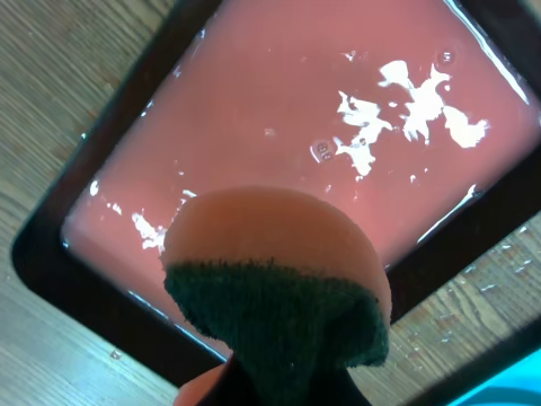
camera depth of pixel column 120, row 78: 206 millimetres.
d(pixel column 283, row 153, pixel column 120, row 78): 100 millimetres.
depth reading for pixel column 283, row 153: 207 millimetres.
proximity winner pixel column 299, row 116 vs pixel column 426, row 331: Pixel column 299, row 116.
